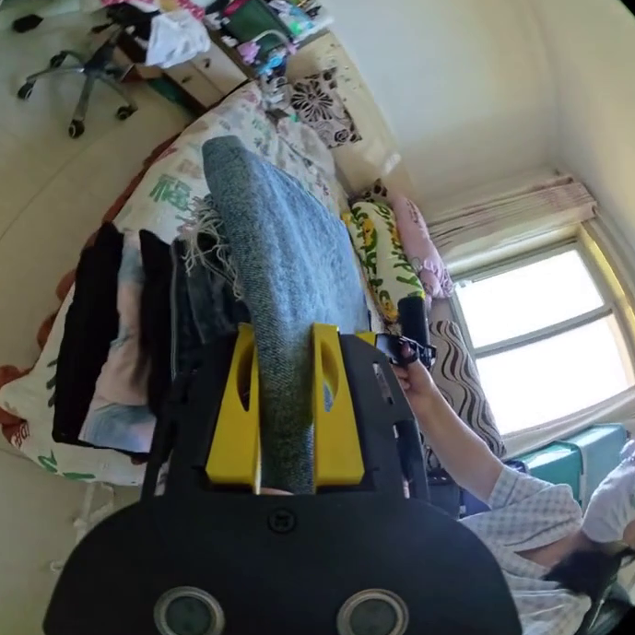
Question: From this vantage point, how far off is point column 197, row 456? Use centimeters. Digits only.
Answer: 6

Question: how much behind point column 211, row 405 is point column 512, row 267
Use centimeters. Digits only.
Answer: 189

Question: Is point column 407, row 158 further back in the scene than point column 295, row 133?
Answer: yes

Question: Going by depth from the camera, is point column 370, row 216 the nearer one relative to point column 470, row 206?
Answer: yes

Question: How far is point column 470, row 206 from point column 197, row 456? Use centimeters. Digits only.
Answer: 275

